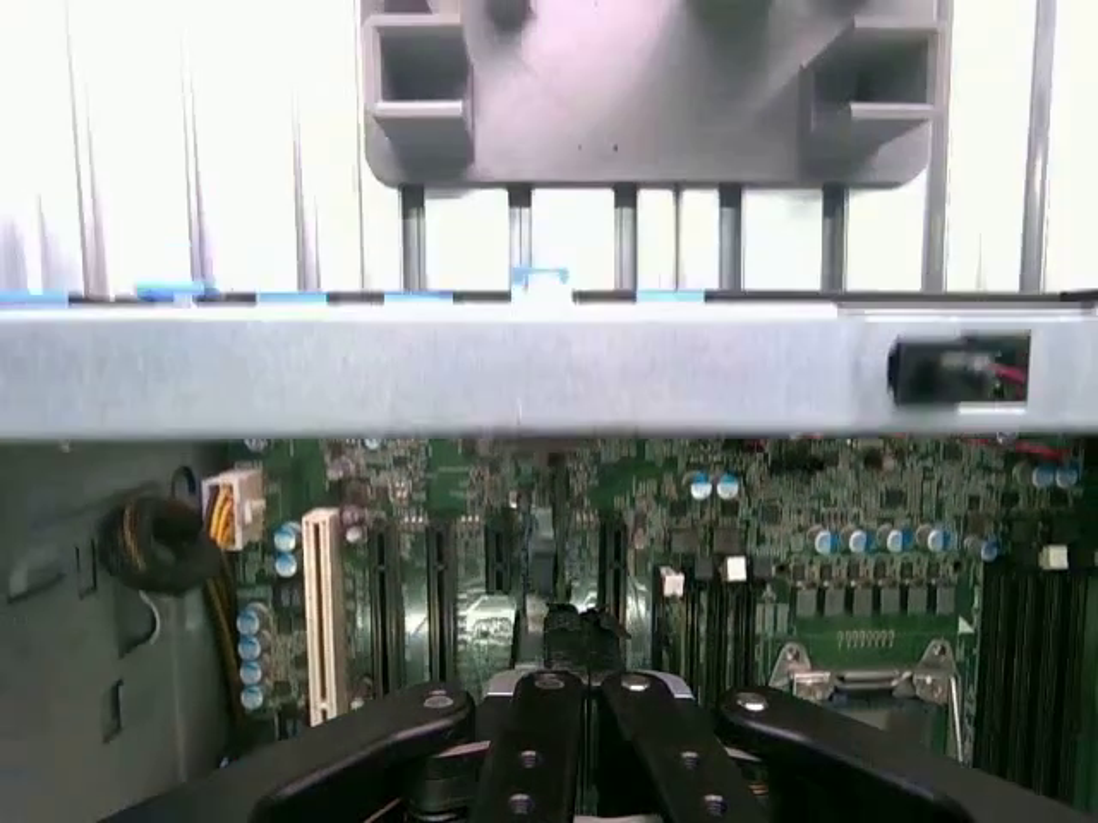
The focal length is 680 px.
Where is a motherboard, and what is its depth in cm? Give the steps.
Pixel: (810, 566)
Opposite edges: (235, 574), (981, 600)
Span in the image = sqrt((981 - 235)**2 + (600 - 574)**2) = 746 px
True span ~ 27.5 cm
Distance = focal length * true span / span in the image = 680 * 27.5 / 746 = 25.1 cm
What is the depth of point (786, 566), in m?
0.247
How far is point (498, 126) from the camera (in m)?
0.246
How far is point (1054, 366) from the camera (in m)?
0.091
